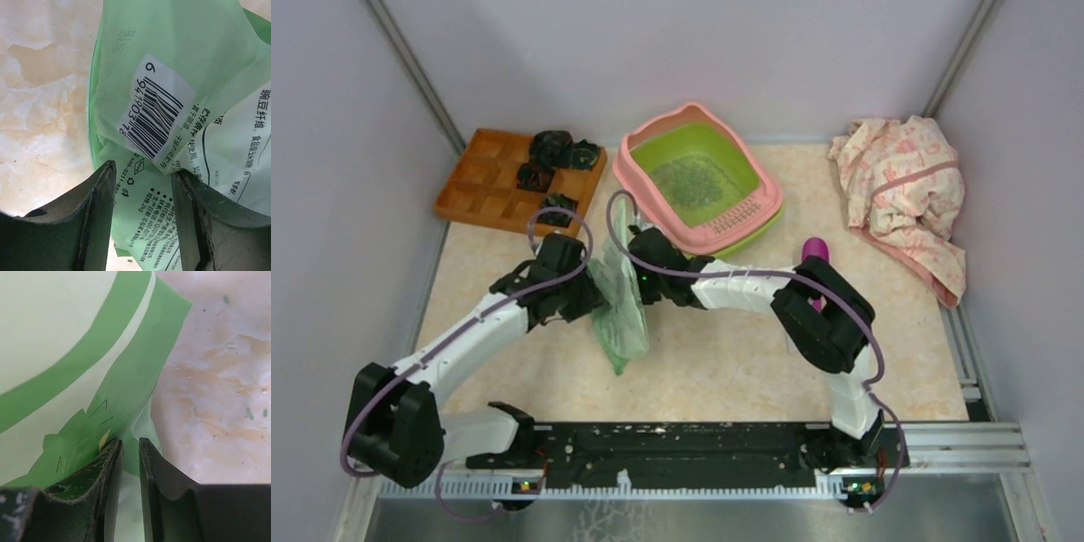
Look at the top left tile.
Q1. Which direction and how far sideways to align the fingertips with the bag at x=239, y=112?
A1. 1.7 in to the right

